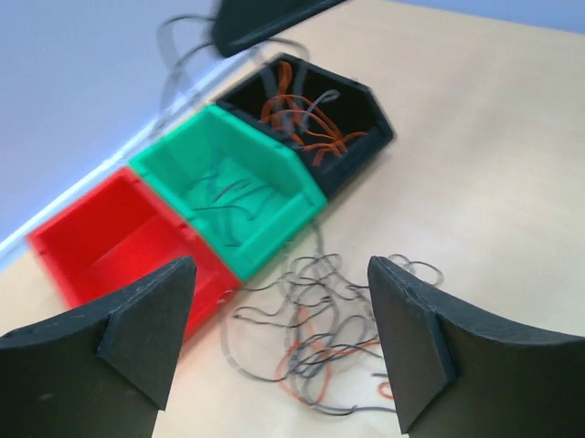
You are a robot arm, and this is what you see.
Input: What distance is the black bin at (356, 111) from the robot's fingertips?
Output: 31.5 centimetres.
